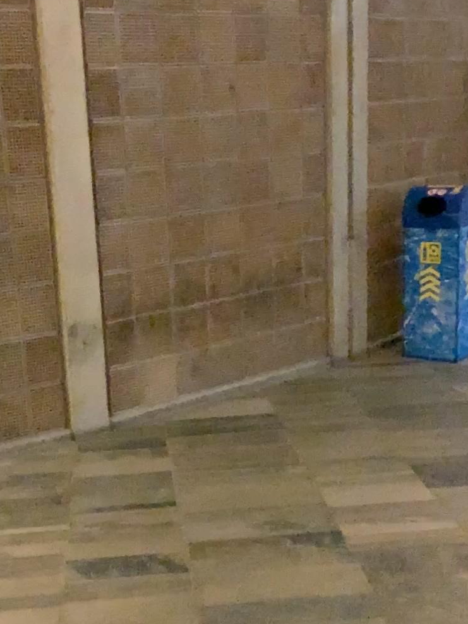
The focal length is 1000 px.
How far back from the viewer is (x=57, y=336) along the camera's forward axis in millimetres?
4905

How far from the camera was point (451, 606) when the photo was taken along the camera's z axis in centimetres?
323

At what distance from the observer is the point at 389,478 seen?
434 centimetres

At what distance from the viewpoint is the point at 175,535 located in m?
3.85

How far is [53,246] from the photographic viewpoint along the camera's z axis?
189 inches

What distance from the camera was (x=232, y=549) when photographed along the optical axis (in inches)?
146

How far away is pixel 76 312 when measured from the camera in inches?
194

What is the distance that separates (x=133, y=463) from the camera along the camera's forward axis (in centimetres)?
462
